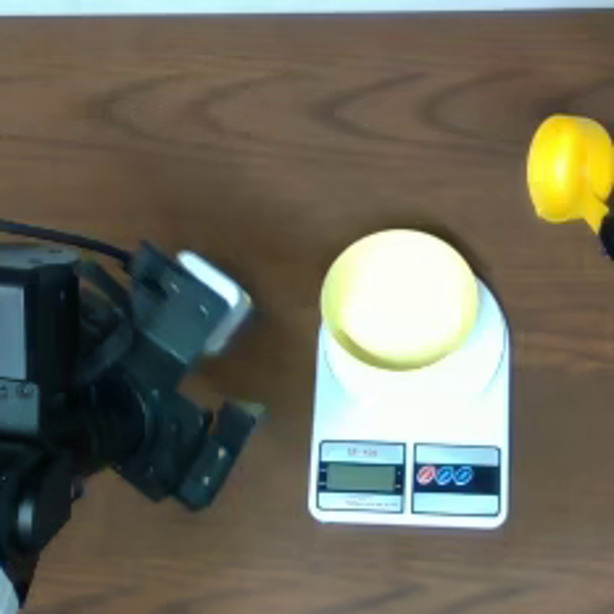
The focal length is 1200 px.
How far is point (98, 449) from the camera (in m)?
0.615
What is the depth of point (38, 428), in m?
0.550
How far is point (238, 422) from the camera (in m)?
0.670
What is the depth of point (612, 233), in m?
0.715
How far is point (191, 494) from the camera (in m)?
0.689
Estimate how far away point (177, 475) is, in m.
0.670
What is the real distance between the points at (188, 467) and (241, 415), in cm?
4.6
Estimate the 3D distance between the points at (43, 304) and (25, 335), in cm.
2.1
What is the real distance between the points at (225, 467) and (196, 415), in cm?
4.1
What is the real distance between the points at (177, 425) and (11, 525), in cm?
16.3
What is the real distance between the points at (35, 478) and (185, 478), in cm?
17.2
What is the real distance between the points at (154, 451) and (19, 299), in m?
0.158
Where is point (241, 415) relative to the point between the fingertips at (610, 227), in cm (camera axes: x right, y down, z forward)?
-21.7, 11.4, -5.5
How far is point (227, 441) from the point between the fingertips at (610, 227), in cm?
26.4
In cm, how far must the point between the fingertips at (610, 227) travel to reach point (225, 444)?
26.6
